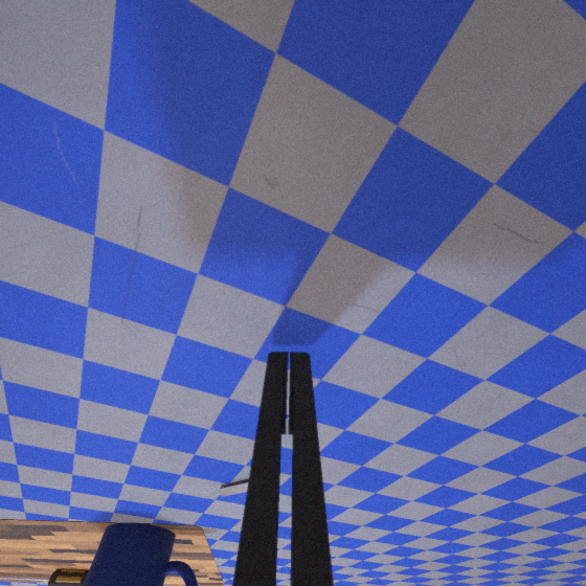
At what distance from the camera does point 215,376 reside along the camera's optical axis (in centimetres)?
15.4

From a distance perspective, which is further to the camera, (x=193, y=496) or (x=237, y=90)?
(x=193, y=496)

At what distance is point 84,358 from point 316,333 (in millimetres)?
111

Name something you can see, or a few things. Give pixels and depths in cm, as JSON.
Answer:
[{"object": "hex key", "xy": [233, 488], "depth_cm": 22.9}, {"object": "screwdriver", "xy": [57, 579], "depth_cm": 39.5}]

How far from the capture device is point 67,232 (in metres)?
0.106

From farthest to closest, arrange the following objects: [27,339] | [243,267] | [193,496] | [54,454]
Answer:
1. [193,496]
2. [54,454]
3. [27,339]
4. [243,267]

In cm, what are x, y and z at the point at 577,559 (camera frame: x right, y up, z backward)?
(33.0, -31.0, -36.0)

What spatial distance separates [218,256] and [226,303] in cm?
2.2

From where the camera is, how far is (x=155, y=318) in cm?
13.0

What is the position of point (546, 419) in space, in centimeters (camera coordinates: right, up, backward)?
(14.4, -7.1, -17.5)

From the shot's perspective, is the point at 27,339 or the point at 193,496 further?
the point at 193,496

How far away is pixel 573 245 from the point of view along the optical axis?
0.350 feet

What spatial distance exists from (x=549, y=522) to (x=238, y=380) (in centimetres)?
33.5

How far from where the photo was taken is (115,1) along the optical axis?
70 mm

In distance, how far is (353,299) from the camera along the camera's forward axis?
0.123 m

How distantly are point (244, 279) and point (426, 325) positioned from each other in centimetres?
7.9

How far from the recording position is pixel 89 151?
0.089 meters

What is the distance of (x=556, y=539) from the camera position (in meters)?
0.314
